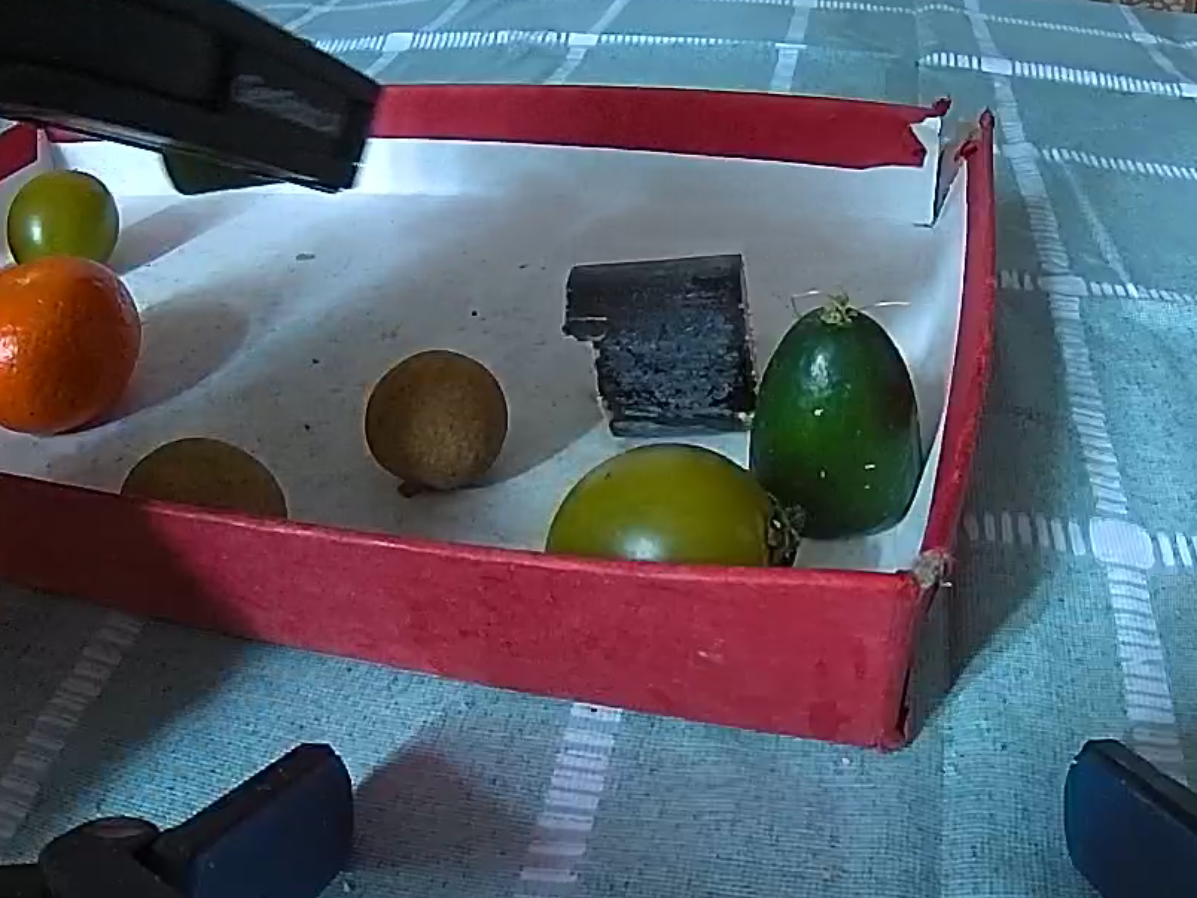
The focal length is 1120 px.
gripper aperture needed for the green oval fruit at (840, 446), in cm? 2.9 cm
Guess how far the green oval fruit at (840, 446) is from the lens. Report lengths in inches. 7.4 in
